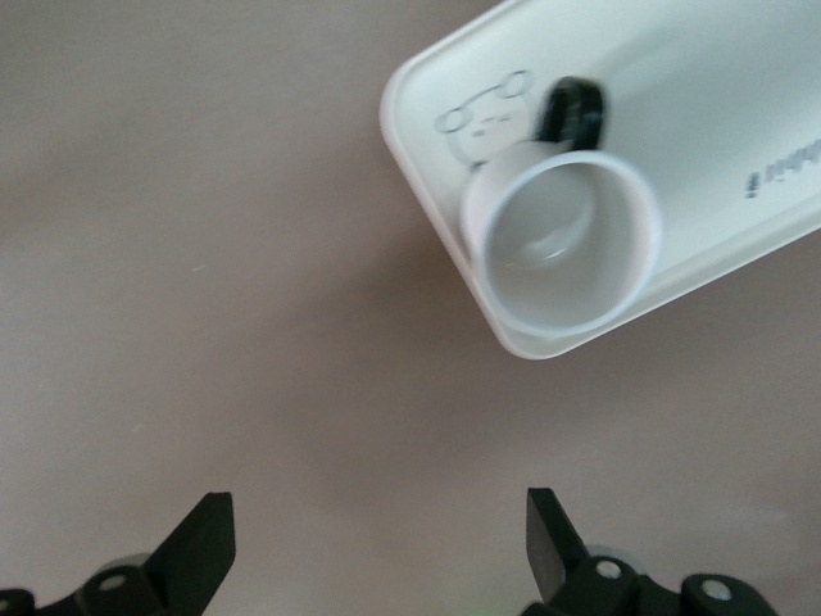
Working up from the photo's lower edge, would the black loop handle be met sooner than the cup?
no

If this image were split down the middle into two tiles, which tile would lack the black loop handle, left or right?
left

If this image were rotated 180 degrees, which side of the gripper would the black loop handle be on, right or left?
left

